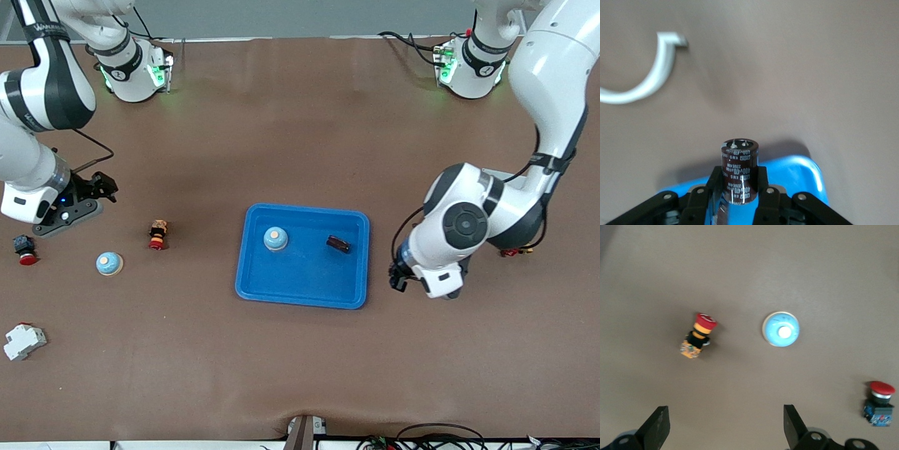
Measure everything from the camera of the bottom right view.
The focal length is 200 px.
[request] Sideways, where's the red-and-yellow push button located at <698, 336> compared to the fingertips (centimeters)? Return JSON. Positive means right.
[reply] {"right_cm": -5.7}
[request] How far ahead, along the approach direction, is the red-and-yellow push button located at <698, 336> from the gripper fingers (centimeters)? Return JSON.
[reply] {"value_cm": 17.7}
